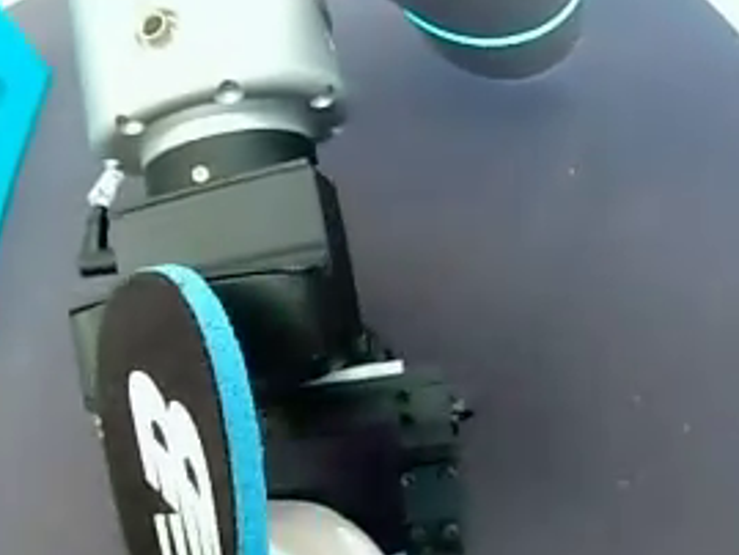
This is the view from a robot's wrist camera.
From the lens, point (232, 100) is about 16.7 centimeters away.
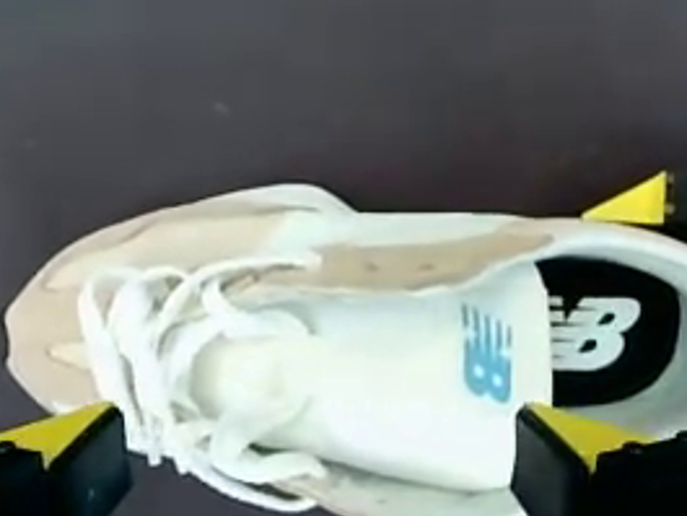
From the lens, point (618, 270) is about 18.1 centimeters away.
